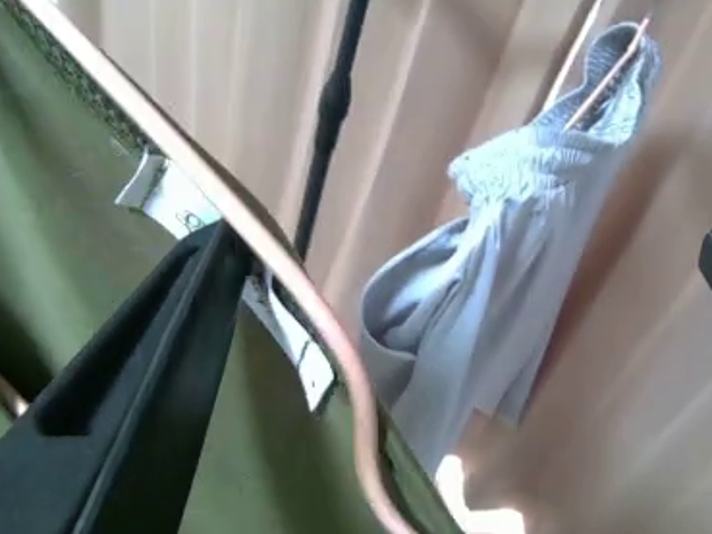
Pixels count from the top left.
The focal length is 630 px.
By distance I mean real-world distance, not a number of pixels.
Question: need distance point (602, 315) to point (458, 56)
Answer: approximately 403 millimeters

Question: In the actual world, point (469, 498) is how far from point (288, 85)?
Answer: approximately 868 millimeters

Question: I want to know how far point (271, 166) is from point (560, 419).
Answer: approximately 677 millimeters

